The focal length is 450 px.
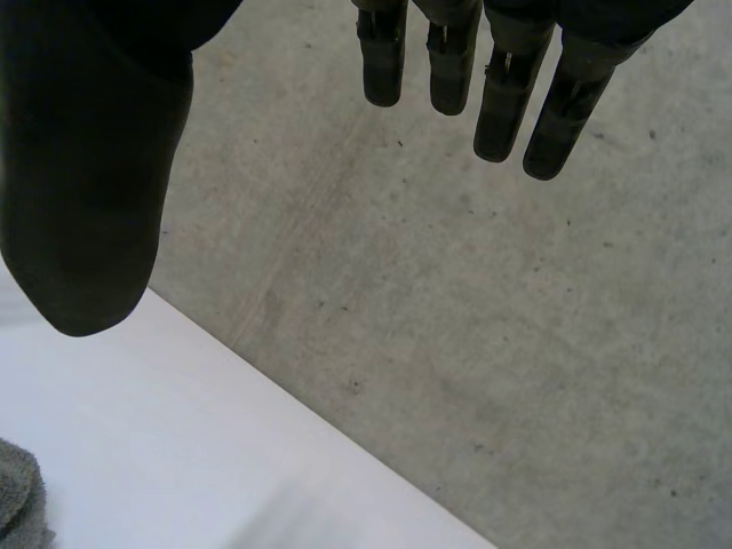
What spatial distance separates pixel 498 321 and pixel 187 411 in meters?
0.434

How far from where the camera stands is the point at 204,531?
435mm

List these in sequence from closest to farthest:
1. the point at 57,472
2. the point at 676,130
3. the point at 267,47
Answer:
1. the point at 57,472
2. the point at 676,130
3. the point at 267,47

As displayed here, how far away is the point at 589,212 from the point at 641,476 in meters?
0.361

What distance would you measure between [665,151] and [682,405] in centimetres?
33.3

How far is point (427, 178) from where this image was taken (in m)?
0.665

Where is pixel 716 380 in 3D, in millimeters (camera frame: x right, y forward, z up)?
(455, 572, -141)

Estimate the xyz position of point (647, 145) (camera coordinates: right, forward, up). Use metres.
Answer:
(0.376, 0.587, 0.164)

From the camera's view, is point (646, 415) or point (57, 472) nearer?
point (57, 472)

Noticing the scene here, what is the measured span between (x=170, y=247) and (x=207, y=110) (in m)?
0.243

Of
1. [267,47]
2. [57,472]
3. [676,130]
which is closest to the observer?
[57,472]

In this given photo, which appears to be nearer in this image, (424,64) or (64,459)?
(64,459)

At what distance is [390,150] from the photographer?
67.8cm

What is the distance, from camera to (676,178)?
57.9 cm

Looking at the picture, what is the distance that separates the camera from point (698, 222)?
0.574 m

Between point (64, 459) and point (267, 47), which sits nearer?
point (64, 459)

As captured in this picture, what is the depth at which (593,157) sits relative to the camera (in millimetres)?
605

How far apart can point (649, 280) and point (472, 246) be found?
9.15 inches

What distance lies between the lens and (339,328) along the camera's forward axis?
70.6 cm

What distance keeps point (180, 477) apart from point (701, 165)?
0.728 metres

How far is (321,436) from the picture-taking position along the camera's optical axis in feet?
2.193

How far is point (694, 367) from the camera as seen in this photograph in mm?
578

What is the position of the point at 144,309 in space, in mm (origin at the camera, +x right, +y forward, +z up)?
(-349, 722, -62)
